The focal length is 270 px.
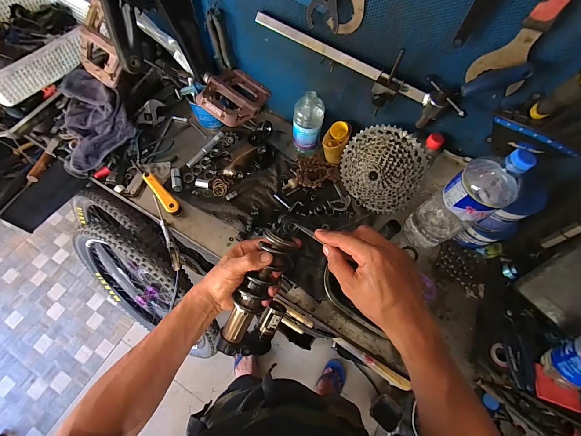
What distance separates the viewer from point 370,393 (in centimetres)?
124.0

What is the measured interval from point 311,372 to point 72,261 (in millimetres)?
1361

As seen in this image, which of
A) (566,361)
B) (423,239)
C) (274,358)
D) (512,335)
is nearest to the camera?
(566,361)

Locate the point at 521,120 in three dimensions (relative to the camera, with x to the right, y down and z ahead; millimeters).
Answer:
(361, -152, 430)

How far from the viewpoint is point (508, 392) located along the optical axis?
1.748 feet

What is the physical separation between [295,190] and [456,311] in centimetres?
45.4

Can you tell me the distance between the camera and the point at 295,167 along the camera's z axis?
0.721 m

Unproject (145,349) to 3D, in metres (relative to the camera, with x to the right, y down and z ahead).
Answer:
(-0.192, 0.174, 0.365)

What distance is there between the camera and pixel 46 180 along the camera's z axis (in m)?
0.841

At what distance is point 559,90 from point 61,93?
0.963 metres

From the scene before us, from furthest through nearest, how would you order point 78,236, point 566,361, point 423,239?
1. point 78,236
2. point 423,239
3. point 566,361

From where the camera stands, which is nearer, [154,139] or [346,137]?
[346,137]

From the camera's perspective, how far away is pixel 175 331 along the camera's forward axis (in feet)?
1.255

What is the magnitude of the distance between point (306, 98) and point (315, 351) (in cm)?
113.5

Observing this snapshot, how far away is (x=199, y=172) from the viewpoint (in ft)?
2.319

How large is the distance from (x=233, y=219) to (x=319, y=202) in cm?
21.2

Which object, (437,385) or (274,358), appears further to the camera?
(274,358)

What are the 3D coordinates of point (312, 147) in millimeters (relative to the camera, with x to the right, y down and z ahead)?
(59, -187, 730)

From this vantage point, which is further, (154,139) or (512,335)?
(154,139)

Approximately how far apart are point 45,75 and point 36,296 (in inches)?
48.60

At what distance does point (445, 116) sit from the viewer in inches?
20.63

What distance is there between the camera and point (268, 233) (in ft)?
1.263

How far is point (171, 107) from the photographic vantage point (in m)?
0.772
